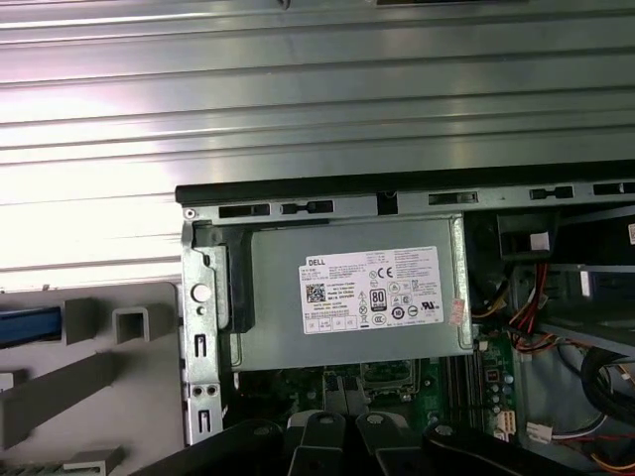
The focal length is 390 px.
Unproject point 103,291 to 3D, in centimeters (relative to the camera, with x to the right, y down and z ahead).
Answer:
(-20.2, 4.5, 36.8)

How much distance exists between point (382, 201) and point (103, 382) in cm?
30.3

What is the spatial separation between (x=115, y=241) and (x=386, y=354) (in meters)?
0.288

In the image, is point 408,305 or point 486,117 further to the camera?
point 486,117

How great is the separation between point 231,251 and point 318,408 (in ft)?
0.677

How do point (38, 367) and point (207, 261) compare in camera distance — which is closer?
point (207, 261)

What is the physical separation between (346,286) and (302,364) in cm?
4.9

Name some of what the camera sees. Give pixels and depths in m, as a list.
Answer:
- grey holder (149,398): 0.362 m
- disk (30,326): 0.294 m

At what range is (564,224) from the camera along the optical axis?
30.0 centimetres

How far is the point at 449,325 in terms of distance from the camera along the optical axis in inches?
8.54

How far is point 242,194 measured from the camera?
0.208 meters

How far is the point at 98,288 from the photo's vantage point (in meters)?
0.368

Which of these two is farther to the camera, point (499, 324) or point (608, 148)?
point (608, 148)

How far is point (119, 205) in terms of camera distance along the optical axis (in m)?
0.377

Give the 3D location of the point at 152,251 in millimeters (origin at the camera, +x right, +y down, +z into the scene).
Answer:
(-158, 8, 375)

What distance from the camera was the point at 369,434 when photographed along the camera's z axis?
104 mm

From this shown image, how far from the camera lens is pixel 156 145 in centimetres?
38.0

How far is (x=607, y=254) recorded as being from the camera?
259 mm
